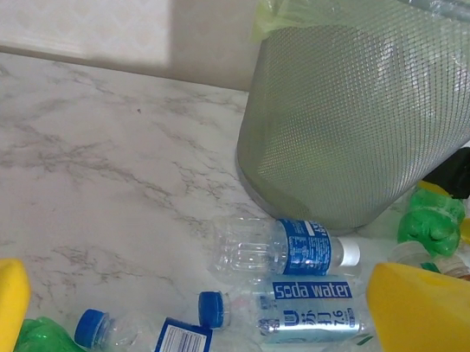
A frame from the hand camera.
Input: For the white-labelled bottle seen at (135,342) to end up horizontally centred in the image, which way sideways does it need to move?
Output: Right.
Input: To bring the white-labelled bottle seen at (135,342) to the blue-labelled bottle seen at (277,309), should the robot move it toward the left or the right side of the image?
Output: Right.
Input: For lining up with the blue cap seen at (211,308), which lateral direction is correct for the gripper?
Output: Right.
Input: If the gripper has to get away from the blue cap seen at (211,308), which way should it move vertically in the image, down or up?
Output: Up.
Input: Gripper should back off from the white-labelled bottle seen at (135,342). Down or up in the image?
Output: Up.
